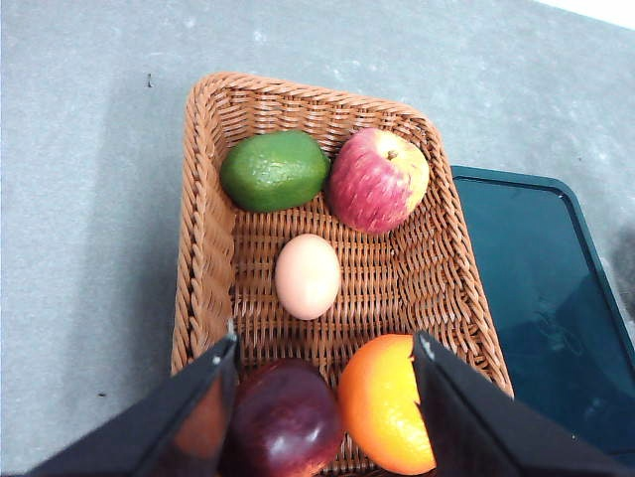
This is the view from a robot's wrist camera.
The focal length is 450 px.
(1) Tell me how wide the egg at pixel (308,265) is. Measure in metres. Just the number.
Solution: 0.044
(2) I'm curious how long the green fruit at pixel (274,171) is. Measure in metres. Just the number.
Solution: 0.078
(3) Estimate how far from the lens the green fruit at pixel (274,171) is. Measure in metres. Just the number.
Solution: 0.302
(4) What width must the gripper clear to close on the green fruit at pixel (274,171)? Measure in metres. Just the number.
Solution: 0.053
(5) Could you tell me the width of the red-yellow apple at pixel (380,174)? Measure in metres. Just the number.
Solution: 0.067
(6) Who's closer to the camera, the wicker basket at pixel (411,280) or the egg at pixel (308,265)?
Solution: egg
